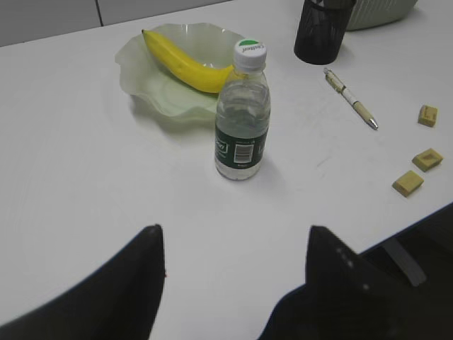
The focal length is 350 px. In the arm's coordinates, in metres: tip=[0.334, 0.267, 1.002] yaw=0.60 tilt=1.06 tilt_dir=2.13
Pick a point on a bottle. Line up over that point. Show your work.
Bottle: at (242, 120)
Going straight down, the gripper lands: below the picture
Error right in the picture ≈ 0.023 m
Error up in the picture ≈ 0.209 m
Picture right, in the arm's axes = (cos(yaw), sin(yaw)) = (cos(0.60), sin(0.60)) = (0.825, 0.565)
Picture up, in the arm's axes = (-sin(yaw), cos(yaw)) = (-0.565, 0.825)
Move = error right * picture right + error up * picture up = 0.023 * (0.825, 0.565) + 0.209 * (-0.565, 0.825) = (-0.099, 0.185) m
Target = tip + move = (0.334, 0.267) + (-0.099, 0.185) = (0.235, 0.452) m
Distance to move = sqrt((-0.099)^2 + 0.185^2) = 0.210 m
Lined up before moving (within 0.02 m)? 0.210 >= 0.02, so no
